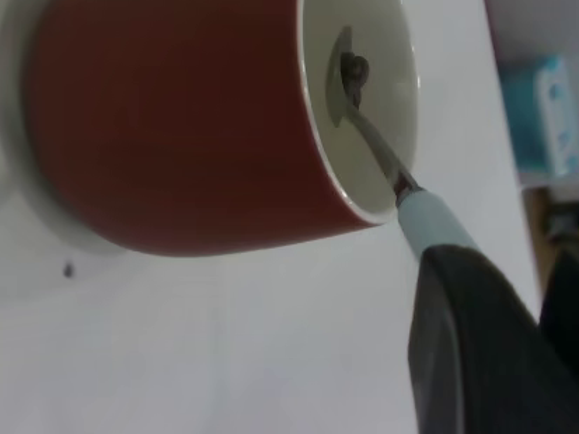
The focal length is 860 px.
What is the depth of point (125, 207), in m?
0.23
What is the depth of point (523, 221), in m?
0.71
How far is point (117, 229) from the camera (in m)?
0.24
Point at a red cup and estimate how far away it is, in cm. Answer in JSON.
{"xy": [181, 132], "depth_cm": 21.2}
